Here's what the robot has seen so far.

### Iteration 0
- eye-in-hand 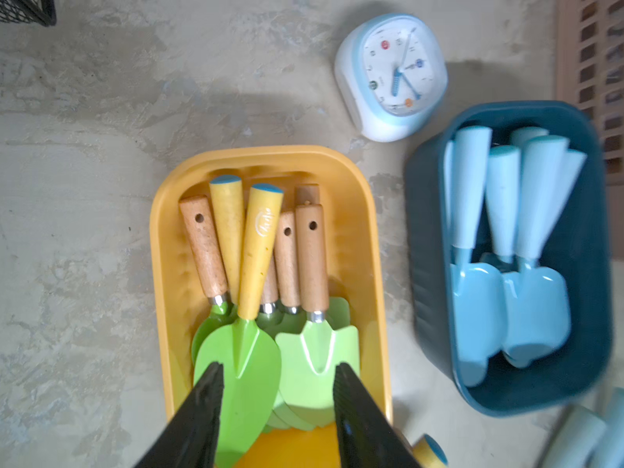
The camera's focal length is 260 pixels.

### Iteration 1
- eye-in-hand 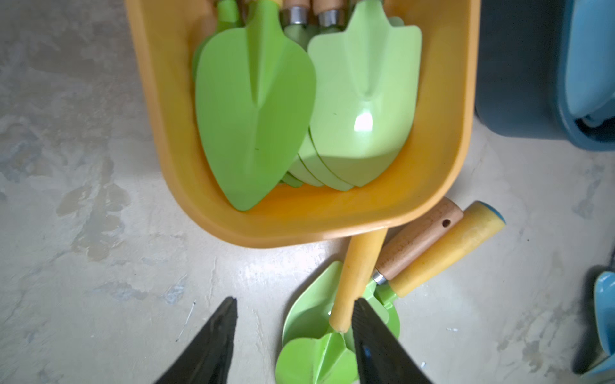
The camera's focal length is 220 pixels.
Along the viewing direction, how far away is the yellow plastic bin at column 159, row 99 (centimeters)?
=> 9.2 cm.
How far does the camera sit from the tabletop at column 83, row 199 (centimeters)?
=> 15.5 cm.
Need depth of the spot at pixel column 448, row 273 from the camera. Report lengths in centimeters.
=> 21.5 cm.
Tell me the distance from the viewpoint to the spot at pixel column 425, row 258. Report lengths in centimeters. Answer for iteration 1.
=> 17.6 cm.
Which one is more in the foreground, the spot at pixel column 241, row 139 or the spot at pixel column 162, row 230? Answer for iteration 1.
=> The spot at pixel column 241, row 139.
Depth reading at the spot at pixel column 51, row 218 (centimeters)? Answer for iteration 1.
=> 15.4 cm.
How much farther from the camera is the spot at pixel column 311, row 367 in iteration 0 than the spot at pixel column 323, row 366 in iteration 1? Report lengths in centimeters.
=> 4.1 cm.
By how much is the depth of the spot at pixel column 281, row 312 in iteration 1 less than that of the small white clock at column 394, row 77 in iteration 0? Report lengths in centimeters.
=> 4.3 cm.
